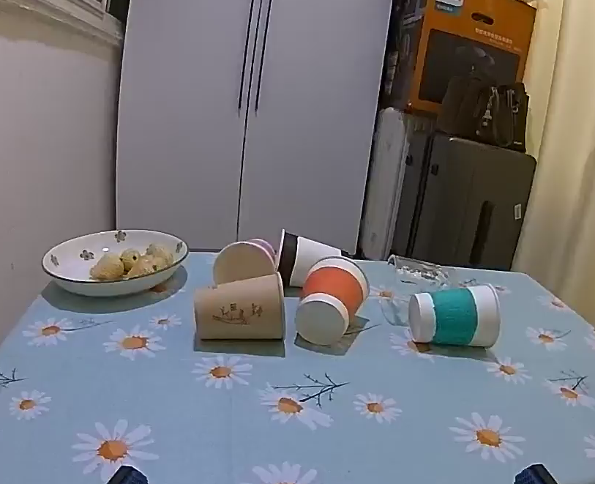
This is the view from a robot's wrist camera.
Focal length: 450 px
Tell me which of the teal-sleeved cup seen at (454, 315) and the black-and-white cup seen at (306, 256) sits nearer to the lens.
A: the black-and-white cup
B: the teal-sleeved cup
B
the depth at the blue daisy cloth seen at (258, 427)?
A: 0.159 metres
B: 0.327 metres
B
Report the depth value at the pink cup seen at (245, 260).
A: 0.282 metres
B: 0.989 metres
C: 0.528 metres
C
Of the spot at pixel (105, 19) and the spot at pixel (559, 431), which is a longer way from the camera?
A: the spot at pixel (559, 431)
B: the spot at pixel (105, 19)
B
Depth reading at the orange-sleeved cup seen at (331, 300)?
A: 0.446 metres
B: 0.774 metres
A
